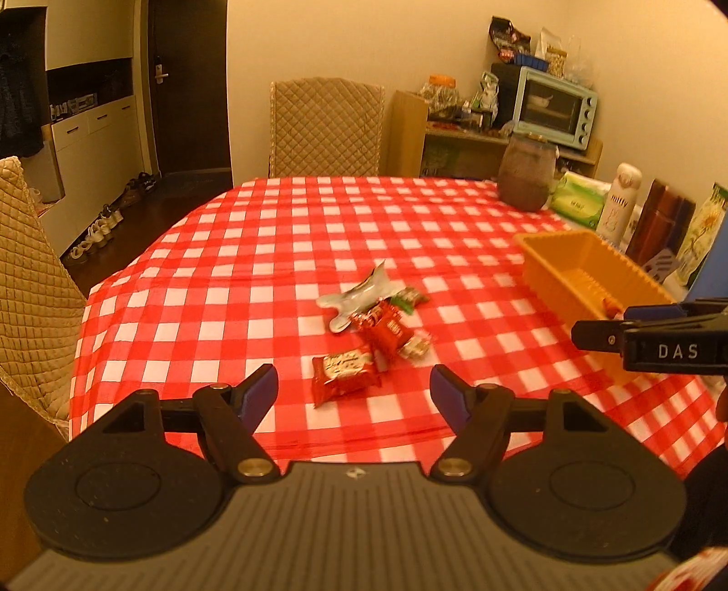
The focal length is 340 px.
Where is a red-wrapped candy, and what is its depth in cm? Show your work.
Position in the image: (340, 374)
Endpoints: (312, 383), (375, 364)
Size in pixels = sqrt((375 - 312)**2 + (383 - 364)**2) = 66 px
Real size ~ 5.8 cm
Depth = focal length * real size / size in pixels = 340 * 5.8 / 66 = 29.9 cm
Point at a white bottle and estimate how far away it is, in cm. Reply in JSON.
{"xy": [623, 193], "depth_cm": 51.3}
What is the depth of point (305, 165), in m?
1.227
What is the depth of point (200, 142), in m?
2.663
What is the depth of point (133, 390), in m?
0.270
